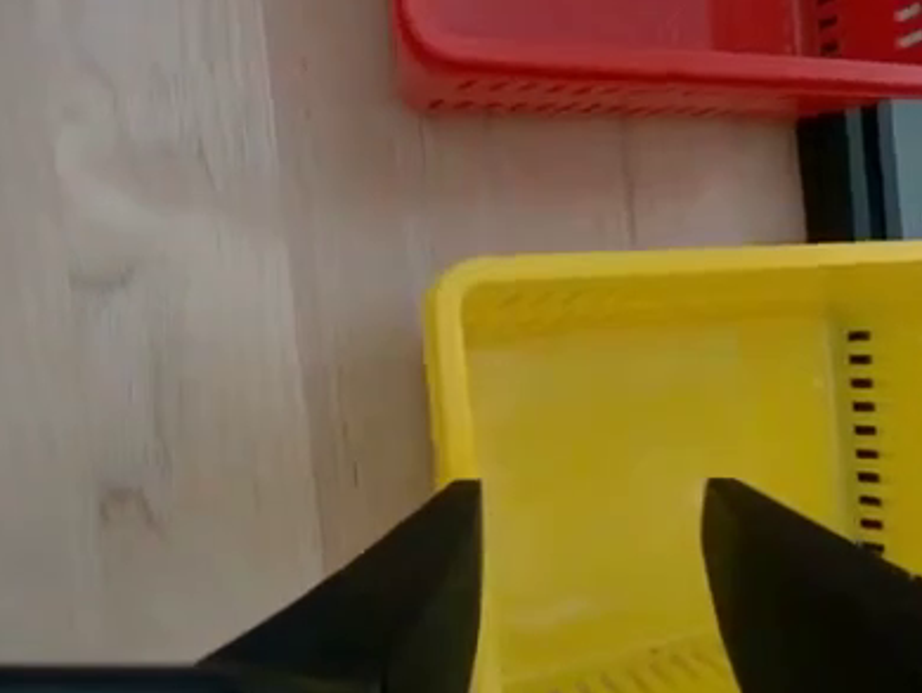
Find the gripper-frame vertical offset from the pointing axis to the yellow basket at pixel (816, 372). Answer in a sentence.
The gripper's vertical error to the yellow basket at pixel (816, 372), expressed in its own frame, is 2.1 cm down.

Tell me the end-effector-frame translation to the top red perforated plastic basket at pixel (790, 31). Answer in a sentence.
The move is 6.9 cm right, 7.3 cm up and 14.8 cm forward.

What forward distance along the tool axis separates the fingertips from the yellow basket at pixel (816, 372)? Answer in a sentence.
That'd be 11.8 cm.

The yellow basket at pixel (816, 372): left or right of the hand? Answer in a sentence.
I'd say right.

